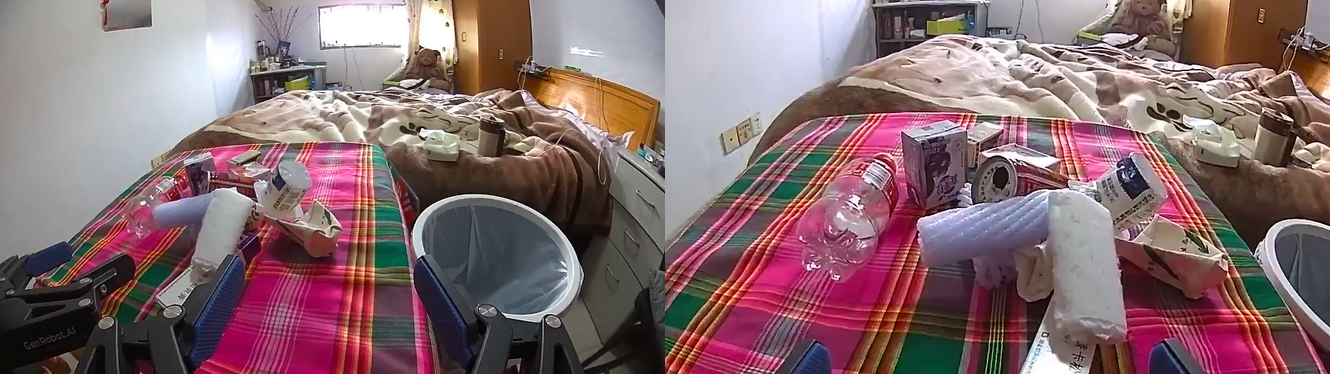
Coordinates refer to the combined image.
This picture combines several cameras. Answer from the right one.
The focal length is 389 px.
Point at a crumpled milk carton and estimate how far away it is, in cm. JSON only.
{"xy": [1180, 258], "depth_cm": 25.5}
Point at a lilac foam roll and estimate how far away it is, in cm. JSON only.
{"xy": [980, 230], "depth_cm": 24.0}
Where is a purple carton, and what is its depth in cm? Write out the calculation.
Location: (933, 162)
Edges: (905, 168), (965, 163)
Size in the image = sqrt((965 - 905)**2 + (168 - 163)**2) = 60 px
True size ~ 5.6 cm
Depth = focal length * true size / size in the image = 389 * 5.6 / 60 = 36.3 cm
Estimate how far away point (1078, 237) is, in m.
0.228
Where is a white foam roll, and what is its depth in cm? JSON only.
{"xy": [1088, 266], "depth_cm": 21.7}
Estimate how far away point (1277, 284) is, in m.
0.285
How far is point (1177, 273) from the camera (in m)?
0.265
